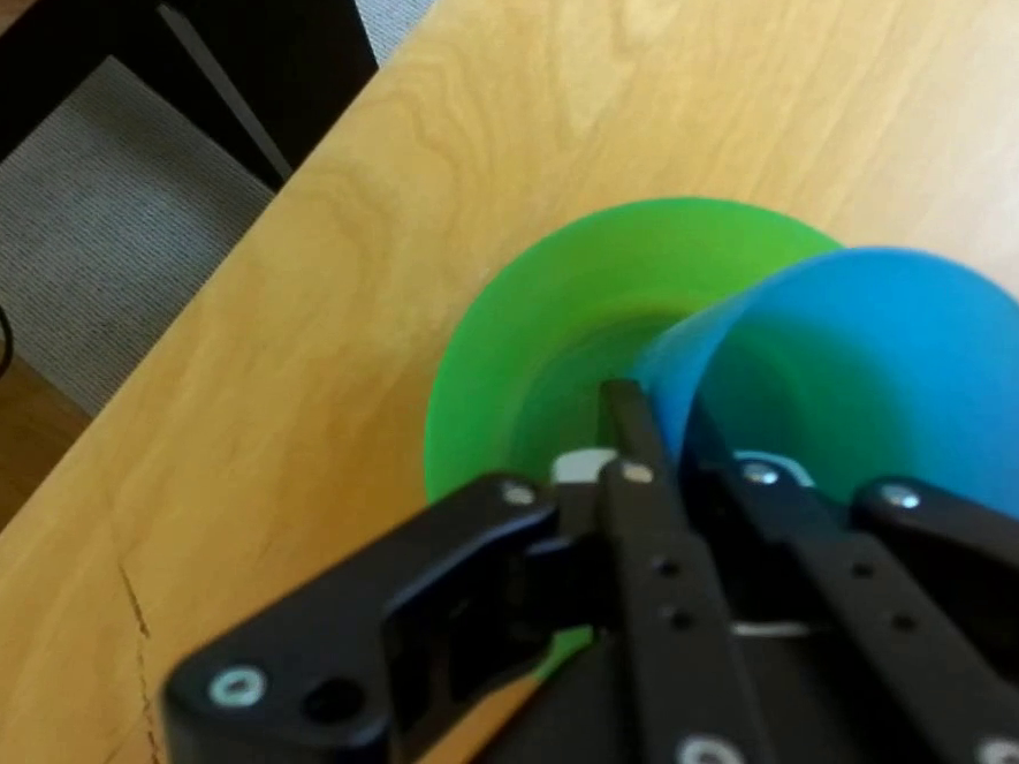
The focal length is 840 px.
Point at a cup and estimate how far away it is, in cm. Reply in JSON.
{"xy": [970, 384], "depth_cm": 17.1}
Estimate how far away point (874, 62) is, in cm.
25.4
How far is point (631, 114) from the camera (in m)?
0.26
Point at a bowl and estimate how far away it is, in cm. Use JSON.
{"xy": [486, 361], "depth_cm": 20.8}
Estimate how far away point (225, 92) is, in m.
0.55
